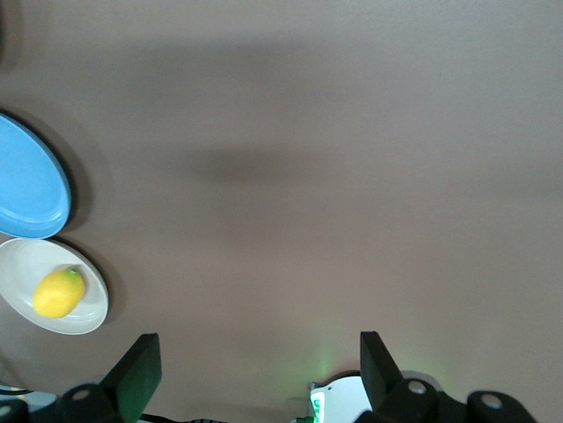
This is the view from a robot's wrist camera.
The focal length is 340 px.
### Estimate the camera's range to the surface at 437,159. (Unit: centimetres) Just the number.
36.4

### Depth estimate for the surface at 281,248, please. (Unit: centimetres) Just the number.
46.2

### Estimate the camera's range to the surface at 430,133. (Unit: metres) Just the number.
0.352

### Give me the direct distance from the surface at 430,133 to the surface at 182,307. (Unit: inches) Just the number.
17.8

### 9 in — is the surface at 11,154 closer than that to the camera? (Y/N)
N.

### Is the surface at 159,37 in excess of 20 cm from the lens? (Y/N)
Y.

